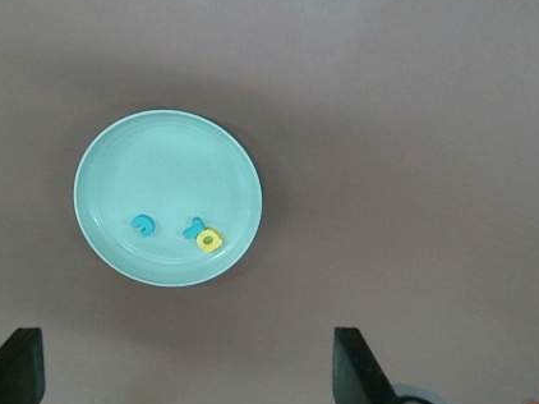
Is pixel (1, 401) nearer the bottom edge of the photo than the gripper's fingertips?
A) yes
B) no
A
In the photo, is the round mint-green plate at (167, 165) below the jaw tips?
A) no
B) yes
A
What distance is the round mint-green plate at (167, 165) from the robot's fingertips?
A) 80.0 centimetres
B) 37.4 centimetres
B
